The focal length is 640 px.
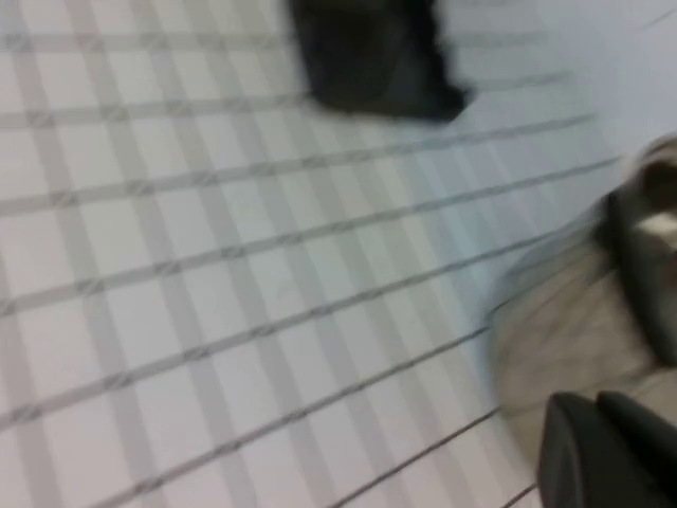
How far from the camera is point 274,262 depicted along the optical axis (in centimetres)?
36.9

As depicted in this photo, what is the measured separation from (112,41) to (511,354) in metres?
0.306

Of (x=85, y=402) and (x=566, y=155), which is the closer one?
(x=85, y=402)

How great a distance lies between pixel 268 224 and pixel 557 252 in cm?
18.1

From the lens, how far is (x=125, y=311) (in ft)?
1.045

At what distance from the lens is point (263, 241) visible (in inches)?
14.63

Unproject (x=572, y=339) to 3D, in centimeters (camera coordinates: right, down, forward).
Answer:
(13.3, 4.0, 36.4)

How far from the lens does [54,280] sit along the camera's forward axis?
309mm

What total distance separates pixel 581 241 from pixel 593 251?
0.018 m

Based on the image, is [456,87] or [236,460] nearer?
[236,460]

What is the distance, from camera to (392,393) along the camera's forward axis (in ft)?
1.209

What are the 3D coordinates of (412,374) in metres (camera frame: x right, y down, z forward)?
(0.045, 0.063, 0.380)

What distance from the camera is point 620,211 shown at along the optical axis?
344mm

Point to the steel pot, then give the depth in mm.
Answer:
[577, 318], 363 mm

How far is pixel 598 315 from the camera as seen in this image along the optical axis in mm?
349

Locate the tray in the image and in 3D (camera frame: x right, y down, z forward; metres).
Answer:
(376,58), at (0.029, -0.156, 0.479)

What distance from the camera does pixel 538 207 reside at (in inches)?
19.64

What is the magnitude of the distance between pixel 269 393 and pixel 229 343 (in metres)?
0.033
